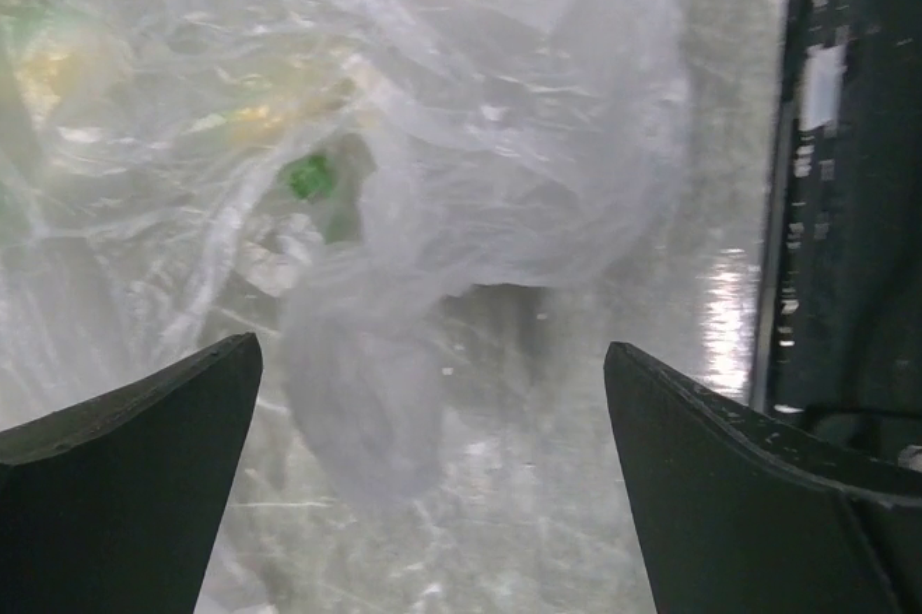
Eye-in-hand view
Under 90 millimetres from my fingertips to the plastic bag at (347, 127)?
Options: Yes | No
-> No
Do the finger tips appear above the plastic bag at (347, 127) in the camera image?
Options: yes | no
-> no
